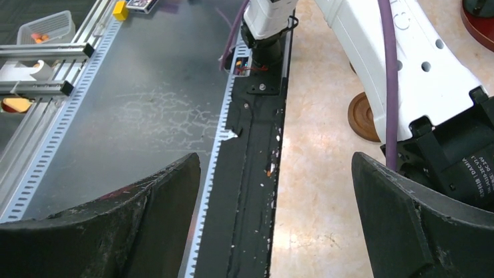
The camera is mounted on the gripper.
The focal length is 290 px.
### Find the left/right offset of the brown coaster at [360, 115] relative to the tips of the gripper. Answer in a sentence.
With respect to the gripper tips, the lateral displacement of the brown coaster at [360, 115] is 15.2 centimetres right.

### if the hand moves 20 centimetres straight ahead, does it still fall short of the brown coaster at [360, 115]
Yes.

